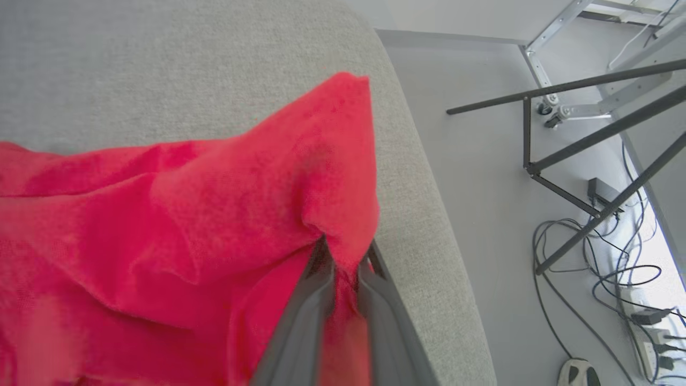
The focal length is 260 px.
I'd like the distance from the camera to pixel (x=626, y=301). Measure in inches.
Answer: 30.6
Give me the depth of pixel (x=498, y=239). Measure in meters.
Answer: 0.725
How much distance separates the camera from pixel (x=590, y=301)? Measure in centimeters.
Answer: 76.9
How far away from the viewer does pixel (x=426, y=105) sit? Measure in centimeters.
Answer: 79.3
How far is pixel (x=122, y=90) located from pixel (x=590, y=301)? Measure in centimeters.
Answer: 115.4
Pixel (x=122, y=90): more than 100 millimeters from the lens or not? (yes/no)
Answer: Yes.
